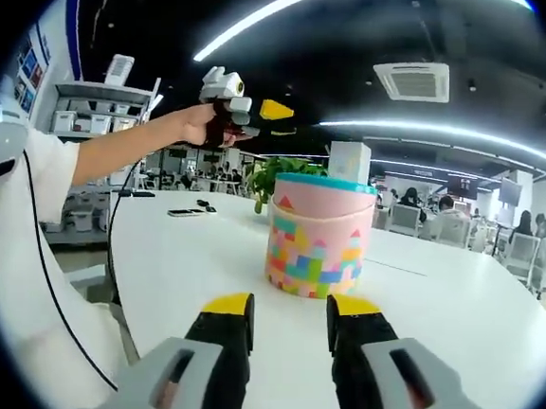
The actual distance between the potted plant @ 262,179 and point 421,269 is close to 66 centimeters.
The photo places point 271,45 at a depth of 200 centimeters.
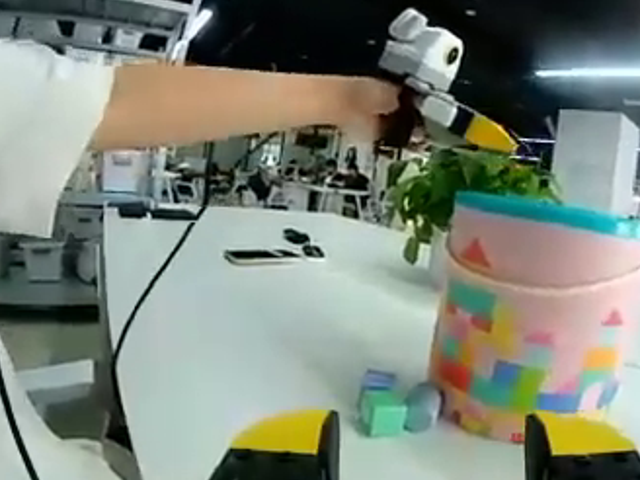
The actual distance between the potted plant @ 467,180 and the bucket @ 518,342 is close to 45 centimeters.
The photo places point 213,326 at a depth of 50 centimeters.
